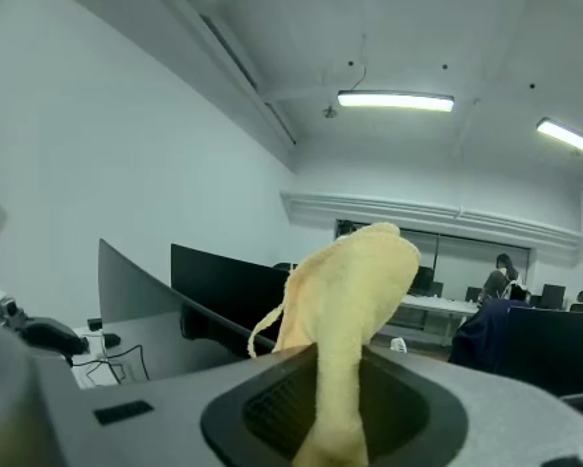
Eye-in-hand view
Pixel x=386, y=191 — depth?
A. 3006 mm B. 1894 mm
A.
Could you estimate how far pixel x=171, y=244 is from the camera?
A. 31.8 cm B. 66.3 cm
B.
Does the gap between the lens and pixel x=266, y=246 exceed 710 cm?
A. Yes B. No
B.
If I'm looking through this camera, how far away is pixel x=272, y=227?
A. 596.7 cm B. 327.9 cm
B.
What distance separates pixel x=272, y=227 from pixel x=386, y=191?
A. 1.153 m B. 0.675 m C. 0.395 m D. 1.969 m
D.
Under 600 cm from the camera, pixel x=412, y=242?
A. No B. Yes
B.
